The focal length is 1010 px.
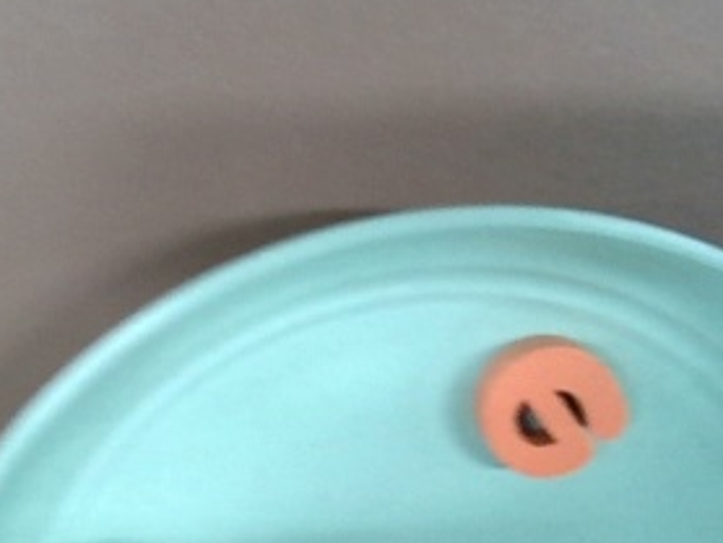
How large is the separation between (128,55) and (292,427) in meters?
0.07

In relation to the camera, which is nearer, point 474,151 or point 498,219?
point 498,219

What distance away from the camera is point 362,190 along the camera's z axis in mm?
183

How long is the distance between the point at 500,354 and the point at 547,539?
41 millimetres

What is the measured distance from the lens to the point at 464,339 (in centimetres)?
18.3

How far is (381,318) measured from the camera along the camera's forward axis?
7.02 inches

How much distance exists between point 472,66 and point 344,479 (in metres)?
0.08

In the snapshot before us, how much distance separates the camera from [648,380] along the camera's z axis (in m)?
0.19

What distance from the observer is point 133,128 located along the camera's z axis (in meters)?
0.17

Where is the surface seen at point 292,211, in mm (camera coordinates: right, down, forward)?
(-13, -11, 182)

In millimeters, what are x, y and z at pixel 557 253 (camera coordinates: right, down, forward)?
(32, -3, 170)

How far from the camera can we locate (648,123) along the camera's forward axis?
0.19 m

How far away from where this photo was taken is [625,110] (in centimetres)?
18.7

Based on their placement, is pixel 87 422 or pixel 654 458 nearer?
pixel 87 422

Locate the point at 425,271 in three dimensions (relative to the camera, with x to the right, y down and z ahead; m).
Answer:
(0.010, 0.000, 0.172)

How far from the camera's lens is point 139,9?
0.561 feet

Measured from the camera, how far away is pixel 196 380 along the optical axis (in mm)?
177

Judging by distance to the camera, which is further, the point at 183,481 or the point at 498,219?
the point at 183,481

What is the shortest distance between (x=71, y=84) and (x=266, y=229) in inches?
1.67

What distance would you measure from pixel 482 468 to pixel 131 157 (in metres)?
0.09

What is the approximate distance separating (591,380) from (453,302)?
3.0 centimetres
